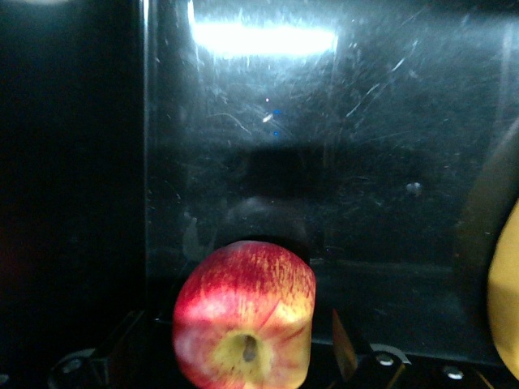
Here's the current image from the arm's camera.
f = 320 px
Input: Current distance from fingertips to the apple @ column 245, row 327 in centimetres? Just the number.
Output: 3.5
